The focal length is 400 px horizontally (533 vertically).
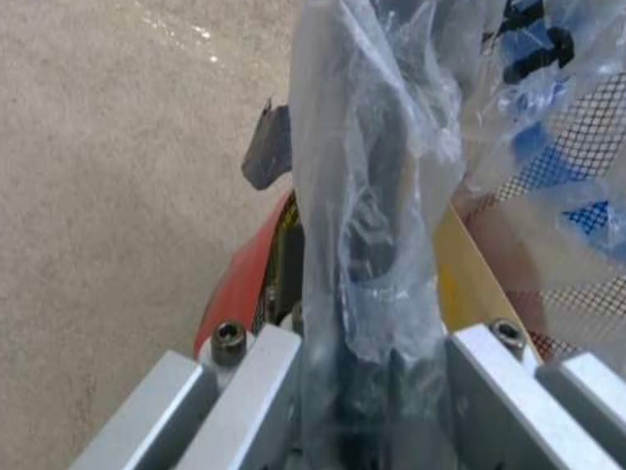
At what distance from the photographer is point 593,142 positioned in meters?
0.176

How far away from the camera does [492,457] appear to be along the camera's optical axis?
0.080 m

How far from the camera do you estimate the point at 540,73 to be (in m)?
0.163

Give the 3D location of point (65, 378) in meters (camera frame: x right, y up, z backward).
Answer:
(-0.220, -0.095, -0.350)

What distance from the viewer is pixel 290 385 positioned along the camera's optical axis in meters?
0.086

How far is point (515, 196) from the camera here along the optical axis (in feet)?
0.688

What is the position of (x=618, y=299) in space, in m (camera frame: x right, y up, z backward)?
(0.146, -0.023, -0.196)

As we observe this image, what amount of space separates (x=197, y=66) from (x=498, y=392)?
50.4 centimetres

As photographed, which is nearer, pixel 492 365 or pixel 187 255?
pixel 492 365

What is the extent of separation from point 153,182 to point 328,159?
0.385m

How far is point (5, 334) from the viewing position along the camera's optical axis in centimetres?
34.3

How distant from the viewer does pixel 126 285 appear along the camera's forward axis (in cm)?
39.0

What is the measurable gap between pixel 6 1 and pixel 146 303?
319 mm

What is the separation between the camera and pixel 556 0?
0.142 meters

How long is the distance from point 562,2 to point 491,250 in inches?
4.30

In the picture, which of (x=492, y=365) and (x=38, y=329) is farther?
(x=38, y=329)

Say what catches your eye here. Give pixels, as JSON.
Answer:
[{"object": "trash bin", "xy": [241, 284]}]

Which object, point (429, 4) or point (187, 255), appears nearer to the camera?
point (429, 4)
